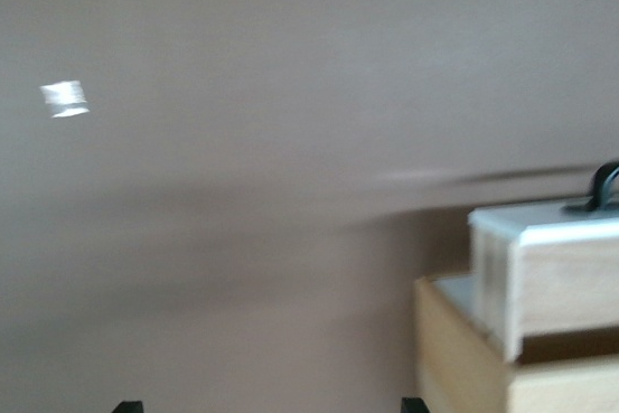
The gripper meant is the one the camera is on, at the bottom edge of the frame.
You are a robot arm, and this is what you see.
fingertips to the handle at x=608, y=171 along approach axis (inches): 7
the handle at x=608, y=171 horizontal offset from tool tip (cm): right: 25
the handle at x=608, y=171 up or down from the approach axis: up
